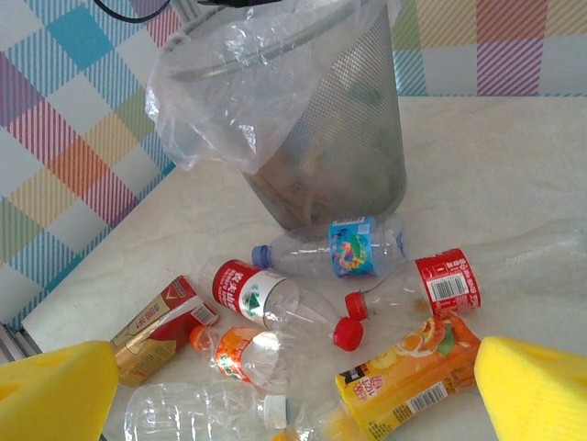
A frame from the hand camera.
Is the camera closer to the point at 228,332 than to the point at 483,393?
no
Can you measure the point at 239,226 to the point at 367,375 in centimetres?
34.8 cm
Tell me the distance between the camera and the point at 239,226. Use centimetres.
59.7 cm
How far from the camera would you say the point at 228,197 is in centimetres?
66.6 cm
